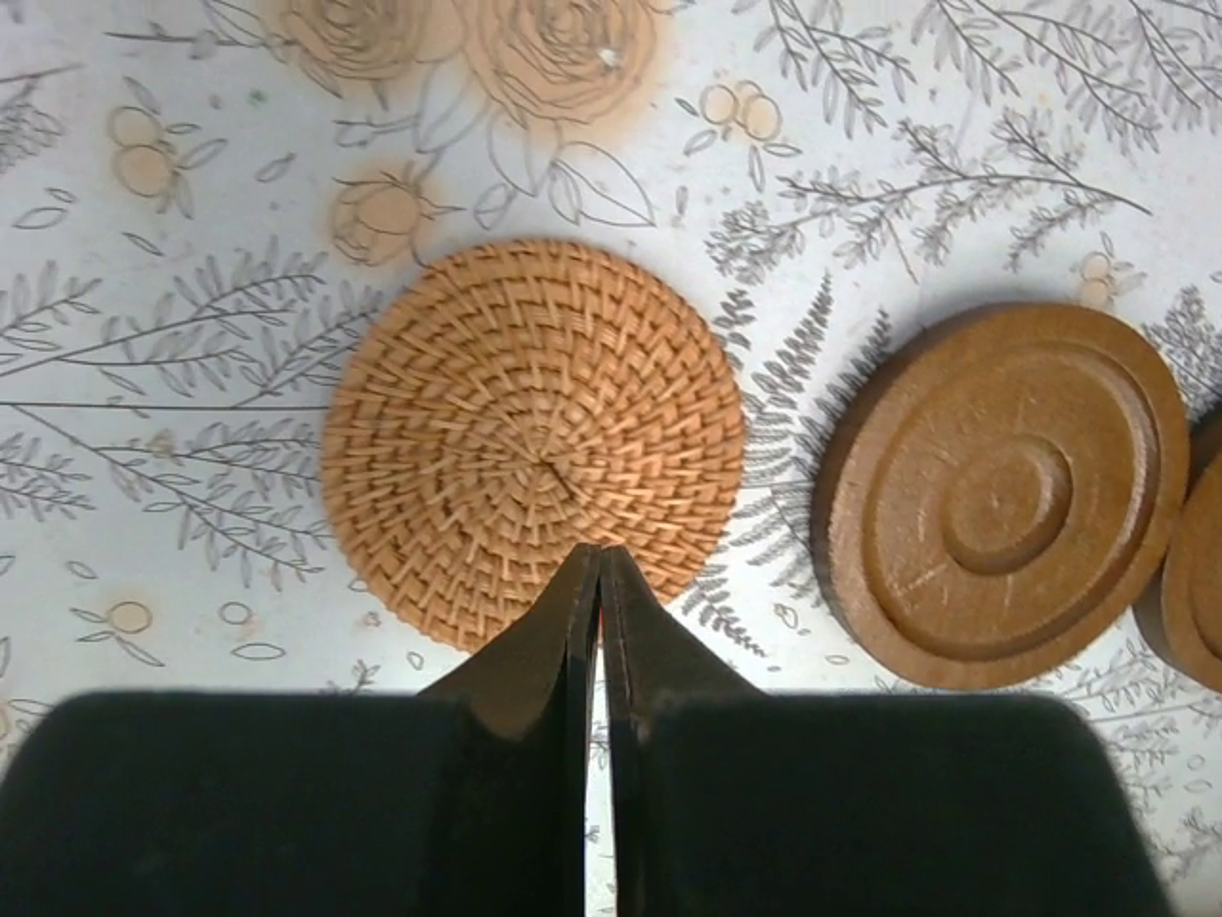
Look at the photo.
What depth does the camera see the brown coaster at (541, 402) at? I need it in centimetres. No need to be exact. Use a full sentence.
The estimated depth of the brown coaster at (541, 402) from the camera is 17 cm.
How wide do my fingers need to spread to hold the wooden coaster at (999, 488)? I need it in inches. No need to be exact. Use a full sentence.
Width-wise, the wooden coaster at (999, 488) comes in at 4 in.
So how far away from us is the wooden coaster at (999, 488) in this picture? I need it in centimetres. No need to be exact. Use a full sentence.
The wooden coaster at (999, 488) lies at roughly 20 cm from the camera.
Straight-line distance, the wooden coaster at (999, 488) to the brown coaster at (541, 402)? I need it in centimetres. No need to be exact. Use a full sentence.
A straight line from the wooden coaster at (999, 488) to the brown coaster at (541, 402) would be 12 cm long.
